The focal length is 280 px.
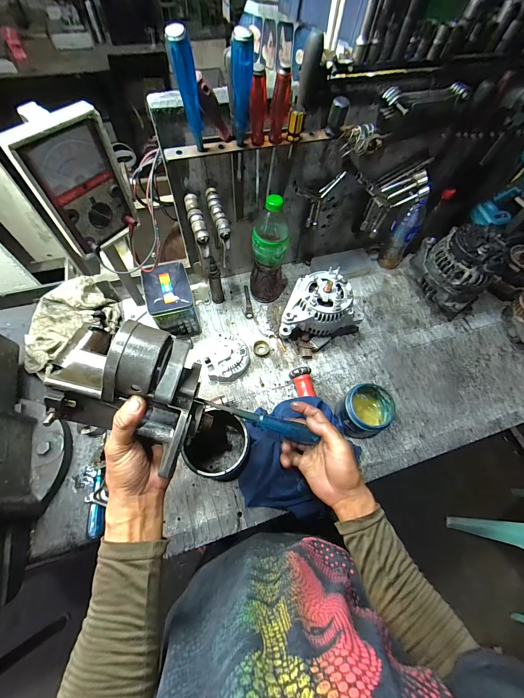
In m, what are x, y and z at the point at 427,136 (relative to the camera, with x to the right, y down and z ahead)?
(0.340, -0.437, 0.571)

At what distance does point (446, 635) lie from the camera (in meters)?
0.313

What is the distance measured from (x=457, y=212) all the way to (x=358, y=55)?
21.67 inches

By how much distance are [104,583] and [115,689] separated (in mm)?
82

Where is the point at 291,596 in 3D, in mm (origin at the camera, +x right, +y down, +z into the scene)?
(33, 273, 307)

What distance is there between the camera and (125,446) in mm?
294

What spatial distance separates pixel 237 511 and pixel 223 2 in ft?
5.739

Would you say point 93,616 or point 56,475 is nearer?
point 93,616

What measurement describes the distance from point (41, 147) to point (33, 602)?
160.8 cm

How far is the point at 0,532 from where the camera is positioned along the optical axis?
453mm

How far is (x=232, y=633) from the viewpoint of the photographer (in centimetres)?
27.5

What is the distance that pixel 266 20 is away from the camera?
0.800 meters

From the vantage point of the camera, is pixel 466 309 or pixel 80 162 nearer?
pixel 80 162

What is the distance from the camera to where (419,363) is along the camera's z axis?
682 mm

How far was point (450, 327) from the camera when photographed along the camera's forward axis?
2.424 feet

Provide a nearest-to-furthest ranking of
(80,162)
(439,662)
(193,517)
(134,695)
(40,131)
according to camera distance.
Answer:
(134,695)
(439,662)
(40,131)
(80,162)
(193,517)

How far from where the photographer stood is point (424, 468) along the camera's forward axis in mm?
1791

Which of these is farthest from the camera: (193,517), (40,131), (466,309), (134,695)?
(466,309)

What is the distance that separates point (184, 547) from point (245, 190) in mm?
682

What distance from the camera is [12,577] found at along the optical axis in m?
0.453

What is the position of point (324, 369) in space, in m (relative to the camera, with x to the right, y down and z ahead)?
(0.150, 0.048, 0.663)

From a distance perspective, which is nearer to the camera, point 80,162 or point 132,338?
point 132,338

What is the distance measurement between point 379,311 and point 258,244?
1.272 feet
